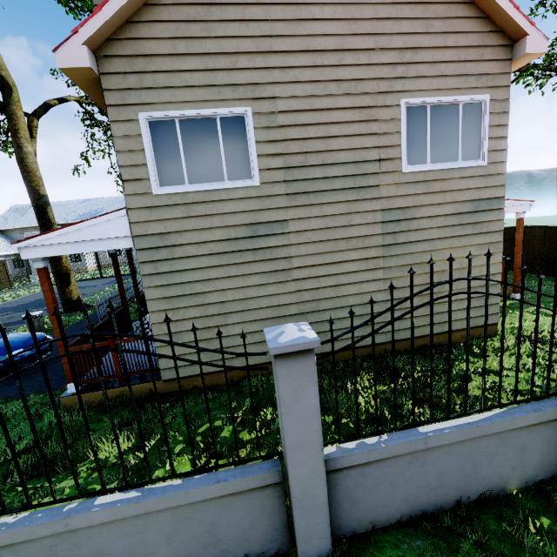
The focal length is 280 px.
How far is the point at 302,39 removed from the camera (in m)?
5.11

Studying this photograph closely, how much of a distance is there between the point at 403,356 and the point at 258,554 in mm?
4845

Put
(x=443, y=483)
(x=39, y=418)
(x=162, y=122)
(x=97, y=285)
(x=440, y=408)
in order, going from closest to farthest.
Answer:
(x=443, y=483), (x=440, y=408), (x=162, y=122), (x=39, y=418), (x=97, y=285)

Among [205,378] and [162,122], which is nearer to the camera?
[162,122]

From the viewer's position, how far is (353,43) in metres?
5.25

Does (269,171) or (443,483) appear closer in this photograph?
(443,483)

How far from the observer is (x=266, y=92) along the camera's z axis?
5.18 m

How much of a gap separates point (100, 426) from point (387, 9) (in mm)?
9438

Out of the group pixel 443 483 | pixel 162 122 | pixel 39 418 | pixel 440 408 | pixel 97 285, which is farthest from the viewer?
pixel 97 285

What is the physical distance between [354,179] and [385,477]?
499 cm

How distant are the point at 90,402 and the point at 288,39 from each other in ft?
26.3

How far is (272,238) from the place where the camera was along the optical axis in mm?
5668

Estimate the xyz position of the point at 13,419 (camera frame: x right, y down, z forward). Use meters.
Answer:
(-5.43, 2.88, 5.70)

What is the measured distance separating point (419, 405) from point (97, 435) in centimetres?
541

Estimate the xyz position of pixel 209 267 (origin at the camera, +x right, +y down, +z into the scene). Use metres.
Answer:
(-1.39, -0.22, 5.59)

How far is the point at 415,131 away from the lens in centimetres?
578

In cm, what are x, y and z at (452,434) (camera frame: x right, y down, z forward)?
(180, 162, 288)

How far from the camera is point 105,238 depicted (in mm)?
5230

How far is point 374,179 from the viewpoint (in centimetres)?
577

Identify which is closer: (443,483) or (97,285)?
(443,483)

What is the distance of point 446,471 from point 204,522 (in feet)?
8.30

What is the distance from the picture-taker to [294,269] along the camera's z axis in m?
5.86

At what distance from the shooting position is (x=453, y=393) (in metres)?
4.83
